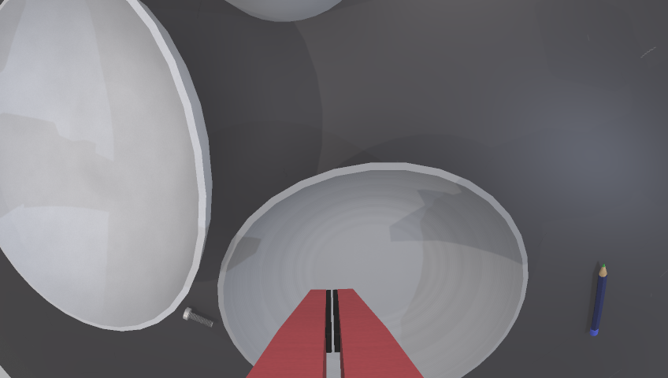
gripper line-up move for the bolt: Left: 0.098 metres; down: 0.058 metres
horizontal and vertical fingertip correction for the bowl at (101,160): Left: 0.148 metres; up: 0.058 metres
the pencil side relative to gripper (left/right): Right
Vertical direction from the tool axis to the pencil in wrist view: Down
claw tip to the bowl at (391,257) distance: 0.068 metres
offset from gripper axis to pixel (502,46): Right: 0.093 metres; up: 0.119 metres
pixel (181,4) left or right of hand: Left
